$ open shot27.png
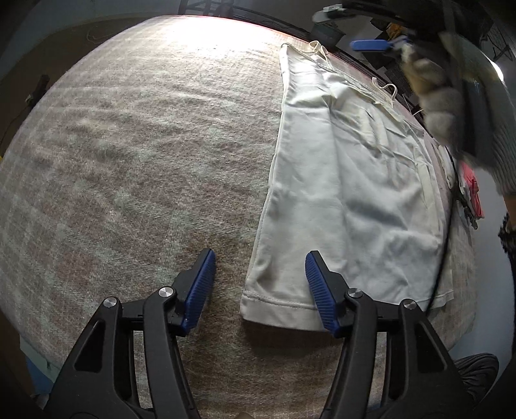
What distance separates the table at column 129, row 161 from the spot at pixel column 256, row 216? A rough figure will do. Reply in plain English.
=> Looks like 0.11 meters.
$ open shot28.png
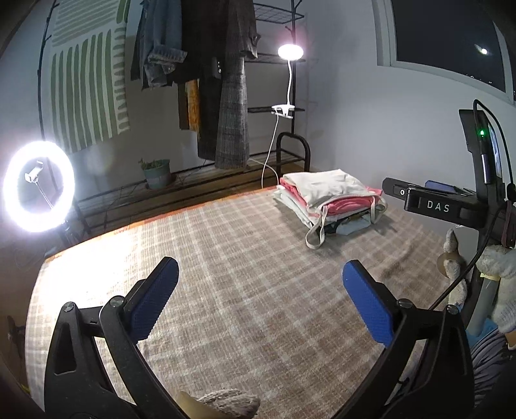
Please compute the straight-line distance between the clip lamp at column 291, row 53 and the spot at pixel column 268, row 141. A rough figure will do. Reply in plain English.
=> It comes to 1.08 meters.
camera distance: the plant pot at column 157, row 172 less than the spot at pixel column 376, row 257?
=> No
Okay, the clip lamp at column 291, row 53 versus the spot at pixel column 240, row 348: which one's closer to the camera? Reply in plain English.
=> The spot at pixel column 240, row 348 is nearer the lens.
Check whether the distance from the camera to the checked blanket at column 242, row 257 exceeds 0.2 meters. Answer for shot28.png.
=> Yes
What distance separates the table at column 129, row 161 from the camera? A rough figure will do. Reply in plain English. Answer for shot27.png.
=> Maybe 0.13 meters.
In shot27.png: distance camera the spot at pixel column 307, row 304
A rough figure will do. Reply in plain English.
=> It's 0.11 meters away.
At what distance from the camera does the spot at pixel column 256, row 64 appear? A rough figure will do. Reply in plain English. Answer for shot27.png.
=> About 0.23 meters from the camera.
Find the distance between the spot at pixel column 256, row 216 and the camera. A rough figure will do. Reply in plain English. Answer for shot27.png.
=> About 0.14 meters.
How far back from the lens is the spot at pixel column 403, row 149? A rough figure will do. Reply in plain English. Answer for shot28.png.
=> Roughly 0.88 meters.
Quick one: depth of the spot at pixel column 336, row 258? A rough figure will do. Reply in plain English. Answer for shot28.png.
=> That's 0.41 meters.
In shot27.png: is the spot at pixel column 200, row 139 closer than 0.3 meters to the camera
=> Yes
